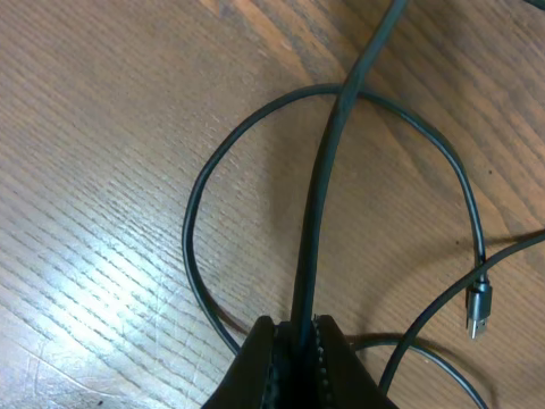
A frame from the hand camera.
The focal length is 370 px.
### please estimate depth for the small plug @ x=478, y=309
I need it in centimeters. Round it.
Close to 21 centimeters.

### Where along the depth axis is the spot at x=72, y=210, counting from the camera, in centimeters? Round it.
Its depth is about 18 centimeters.

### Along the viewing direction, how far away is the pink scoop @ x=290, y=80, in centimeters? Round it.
There isn't a pink scoop in this view.

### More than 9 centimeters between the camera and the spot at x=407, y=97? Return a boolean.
true

